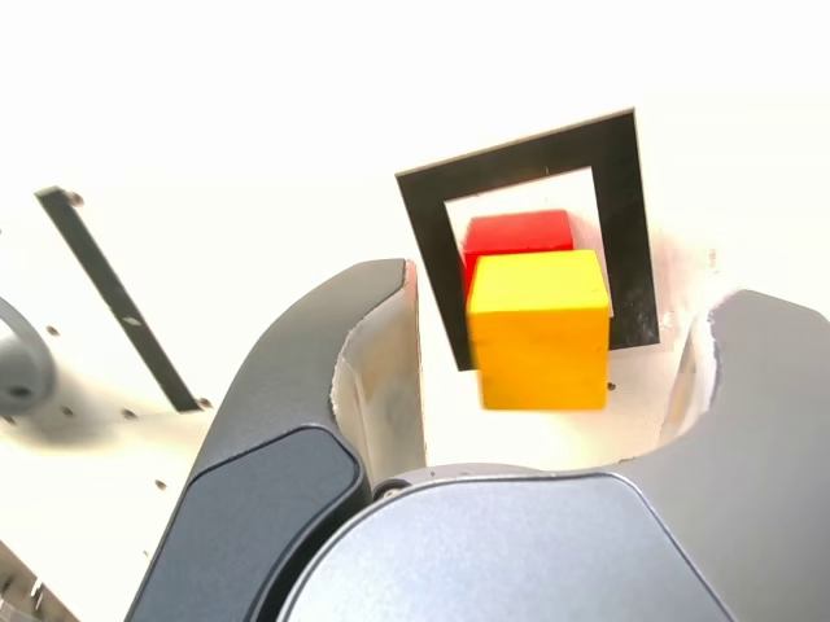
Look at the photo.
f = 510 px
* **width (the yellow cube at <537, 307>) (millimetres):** 41
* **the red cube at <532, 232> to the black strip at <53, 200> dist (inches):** 9.7
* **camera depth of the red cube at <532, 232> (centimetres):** 19.8
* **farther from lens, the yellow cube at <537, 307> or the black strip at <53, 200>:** black strip
